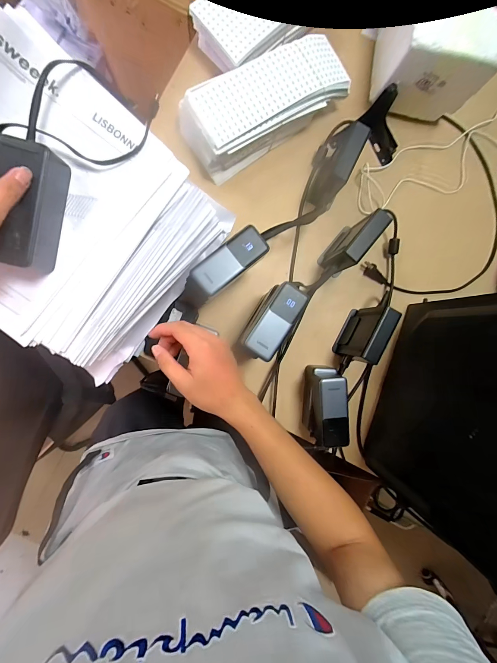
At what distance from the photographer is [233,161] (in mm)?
586

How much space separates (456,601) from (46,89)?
7.984ft

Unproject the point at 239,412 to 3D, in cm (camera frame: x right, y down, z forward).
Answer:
(-1.1, 9.8, 35.9)

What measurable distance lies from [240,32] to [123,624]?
2.707 ft

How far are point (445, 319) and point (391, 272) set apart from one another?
166mm

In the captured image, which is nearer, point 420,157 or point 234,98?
point 234,98

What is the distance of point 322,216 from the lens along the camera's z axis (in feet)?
2.115

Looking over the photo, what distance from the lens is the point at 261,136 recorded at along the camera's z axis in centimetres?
56.6

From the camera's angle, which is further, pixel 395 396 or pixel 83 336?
pixel 395 396

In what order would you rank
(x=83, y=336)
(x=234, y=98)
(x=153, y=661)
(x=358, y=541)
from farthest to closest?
(x=234, y=98), (x=83, y=336), (x=358, y=541), (x=153, y=661)

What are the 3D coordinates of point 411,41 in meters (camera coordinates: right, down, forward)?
(0.274, -0.489, 0.501)

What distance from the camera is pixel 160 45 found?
719 millimetres

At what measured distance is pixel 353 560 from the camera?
0.319 meters

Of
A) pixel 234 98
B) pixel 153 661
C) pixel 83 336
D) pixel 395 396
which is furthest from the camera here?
pixel 395 396

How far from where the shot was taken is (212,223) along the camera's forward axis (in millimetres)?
441

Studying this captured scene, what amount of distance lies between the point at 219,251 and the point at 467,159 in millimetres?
628

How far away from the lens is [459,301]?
1.714ft

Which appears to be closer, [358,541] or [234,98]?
[358,541]

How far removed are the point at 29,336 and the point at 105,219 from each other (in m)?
0.174

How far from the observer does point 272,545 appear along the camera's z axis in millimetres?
296

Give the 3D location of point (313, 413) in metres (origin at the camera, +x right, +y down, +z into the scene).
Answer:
(0.130, 0.164, 0.593)

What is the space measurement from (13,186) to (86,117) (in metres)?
0.131

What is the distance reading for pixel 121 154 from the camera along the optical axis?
35.5cm
